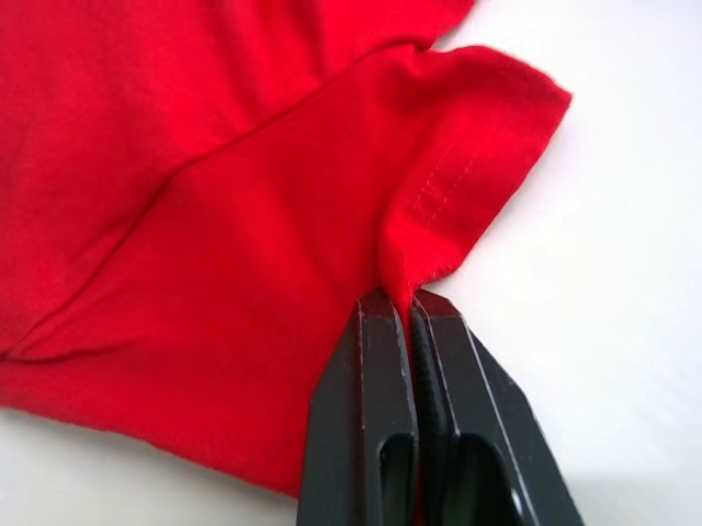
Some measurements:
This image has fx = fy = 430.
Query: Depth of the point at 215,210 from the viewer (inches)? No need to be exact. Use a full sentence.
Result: The z-distance from the camera to the point at 215,210 is 4 inches.
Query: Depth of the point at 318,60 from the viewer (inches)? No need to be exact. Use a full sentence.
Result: The z-distance from the camera to the point at 318,60 is 5 inches.
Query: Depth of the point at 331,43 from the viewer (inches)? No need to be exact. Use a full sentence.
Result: The z-distance from the camera to the point at 331,43 is 5 inches.
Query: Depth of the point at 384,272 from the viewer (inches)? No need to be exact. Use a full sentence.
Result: The z-distance from the camera to the point at 384,272 is 4 inches.
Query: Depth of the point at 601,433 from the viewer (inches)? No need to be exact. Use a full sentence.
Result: The z-distance from the camera to the point at 601,433 is 3 inches.
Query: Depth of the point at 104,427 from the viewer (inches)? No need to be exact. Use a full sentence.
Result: The z-distance from the camera to the point at 104,427 is 4 inches.
